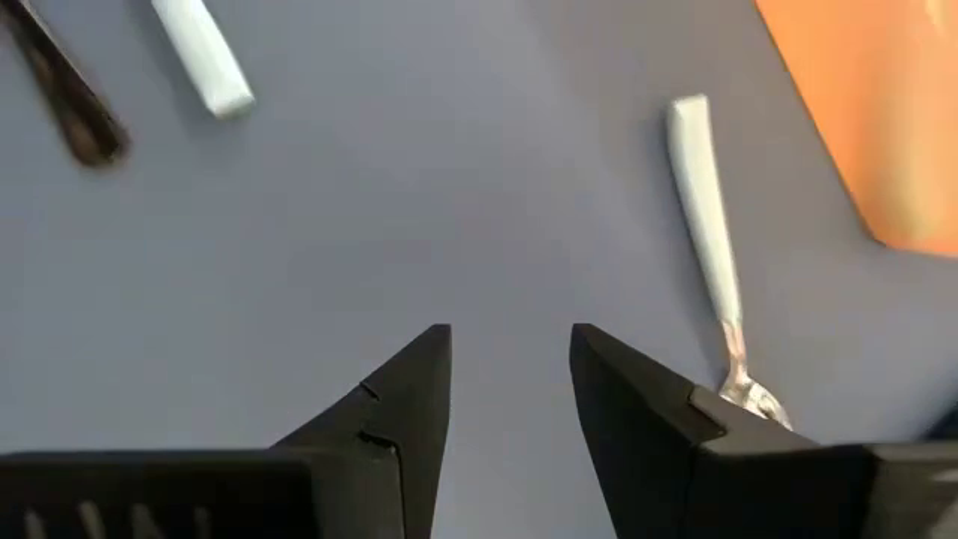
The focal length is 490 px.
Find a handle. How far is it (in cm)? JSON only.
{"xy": [201, 45], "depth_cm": 15.8}
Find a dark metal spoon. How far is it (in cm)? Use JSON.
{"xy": [98, 141], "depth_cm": 16.3}
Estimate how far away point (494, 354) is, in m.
0.185
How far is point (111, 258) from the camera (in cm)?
16.4
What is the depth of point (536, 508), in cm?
19.0
